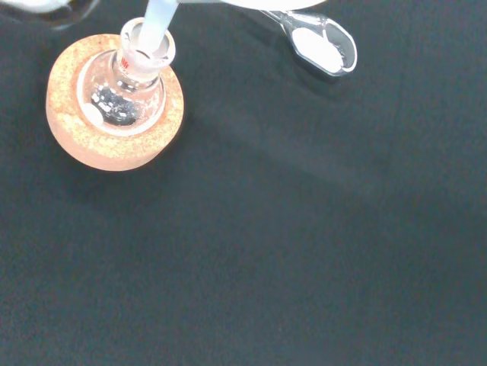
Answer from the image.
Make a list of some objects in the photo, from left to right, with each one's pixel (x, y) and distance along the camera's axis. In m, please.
1. glass round-bottom flask: [121, 91], 0.258 m
2. glass weighing funnel: [317, 39], 0.381 m

